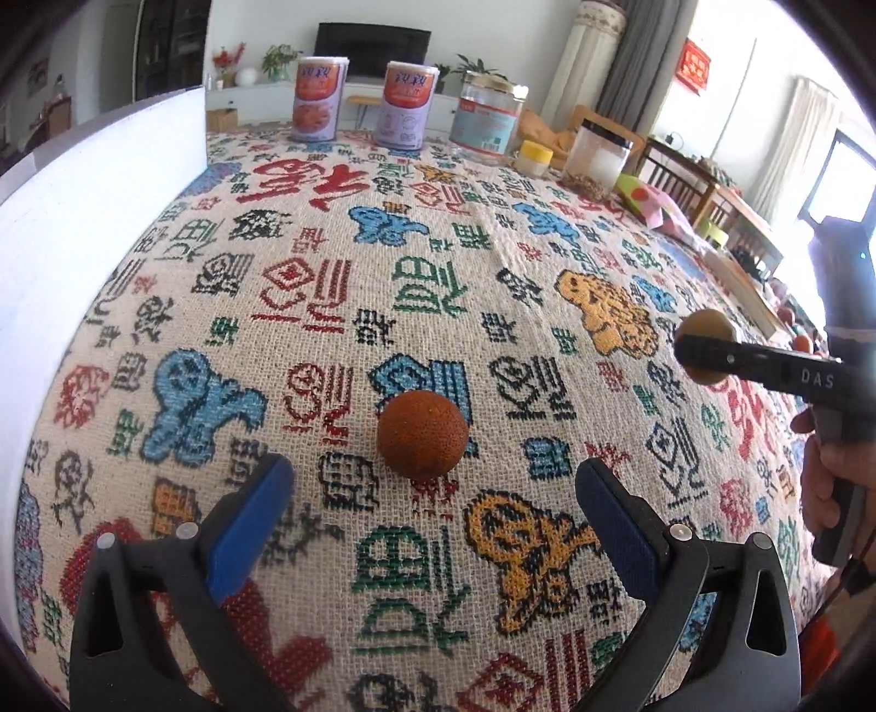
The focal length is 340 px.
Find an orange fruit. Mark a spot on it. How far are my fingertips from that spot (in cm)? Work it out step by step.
Where the fingertips would meet: at (432, 451), depth ≈ 13.1 cm
Orange fruit: at (421, 429), depth ≈ 10.6 cm
Ahead = object depth - fingertip depth = 10.6 - 13.1 = -2.5 cm
Right of the fingertips ≈ -0.4 cm
Down from the fingertips ≈ -1.4 cm
Straight-line distance = √(ahead² + right² + down²) = √((-2.5)² + (-0.4)² + (-1.4)²) = 2.9 cm
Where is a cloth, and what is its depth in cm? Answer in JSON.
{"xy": [315, 282], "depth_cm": 17.7}
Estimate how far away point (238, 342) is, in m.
0.14
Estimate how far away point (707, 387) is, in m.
0.20
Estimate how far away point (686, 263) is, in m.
0.38
